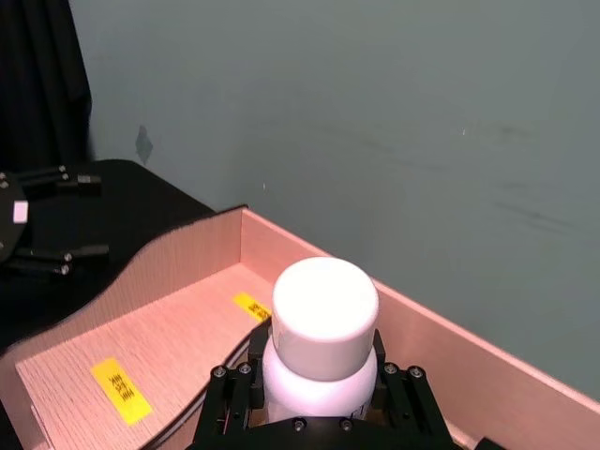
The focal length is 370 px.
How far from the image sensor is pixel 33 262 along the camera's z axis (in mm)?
253

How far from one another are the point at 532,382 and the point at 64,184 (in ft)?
1.174

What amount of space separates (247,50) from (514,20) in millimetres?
301

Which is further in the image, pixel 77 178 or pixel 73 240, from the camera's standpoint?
pixel 73 240

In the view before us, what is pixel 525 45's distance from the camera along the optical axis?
27.0cm

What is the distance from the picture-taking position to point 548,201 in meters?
0.291

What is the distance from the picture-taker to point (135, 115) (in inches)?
27.89

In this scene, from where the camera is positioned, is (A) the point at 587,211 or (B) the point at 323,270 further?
(A) the point at 587,211

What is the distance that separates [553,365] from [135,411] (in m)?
0.343

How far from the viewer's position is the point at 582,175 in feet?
0.889

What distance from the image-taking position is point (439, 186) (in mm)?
348

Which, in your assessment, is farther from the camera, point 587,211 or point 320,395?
point 587,211

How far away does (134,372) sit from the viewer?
22.1cm

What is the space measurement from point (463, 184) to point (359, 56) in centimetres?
15.9

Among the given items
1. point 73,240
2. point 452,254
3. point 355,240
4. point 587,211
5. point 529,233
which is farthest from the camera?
point 73,240

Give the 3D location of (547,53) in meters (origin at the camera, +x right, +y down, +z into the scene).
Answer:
(0.180, -0.124, 0.263)

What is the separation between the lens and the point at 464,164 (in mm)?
326

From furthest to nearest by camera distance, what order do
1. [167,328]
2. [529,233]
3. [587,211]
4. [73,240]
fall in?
[73,240], [529,233], [587,211], [167,328]

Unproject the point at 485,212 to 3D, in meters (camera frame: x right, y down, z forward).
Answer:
(0.167, -0.012, 0.327)

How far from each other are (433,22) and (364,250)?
23.9 centimetres

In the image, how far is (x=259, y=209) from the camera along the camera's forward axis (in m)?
0.540

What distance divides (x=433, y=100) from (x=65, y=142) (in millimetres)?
815

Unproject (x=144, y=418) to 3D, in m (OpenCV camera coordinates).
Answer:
(-0.082, 0.103, 0.196)
